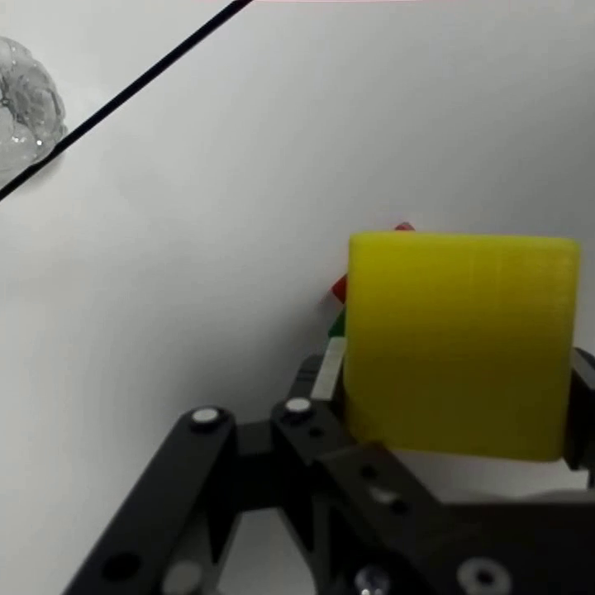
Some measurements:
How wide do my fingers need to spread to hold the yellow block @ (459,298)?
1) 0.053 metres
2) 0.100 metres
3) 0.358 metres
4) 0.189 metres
1)
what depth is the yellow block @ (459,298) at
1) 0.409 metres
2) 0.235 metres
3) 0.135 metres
3)
